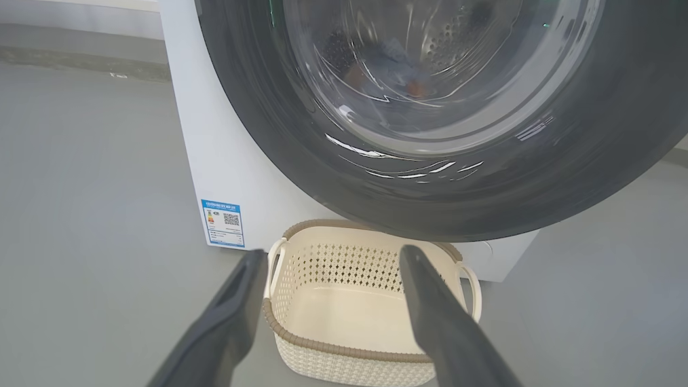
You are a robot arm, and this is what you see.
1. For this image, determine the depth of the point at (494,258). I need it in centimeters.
58.5 centimeters.
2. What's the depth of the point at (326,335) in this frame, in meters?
0.522 meters.
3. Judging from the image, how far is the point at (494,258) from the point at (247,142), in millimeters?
461 millimeters.
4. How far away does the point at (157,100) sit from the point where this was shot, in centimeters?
94.8 centimeters.
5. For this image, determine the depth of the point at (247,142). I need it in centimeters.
46.3 centimeters.
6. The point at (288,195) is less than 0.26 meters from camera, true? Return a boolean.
False
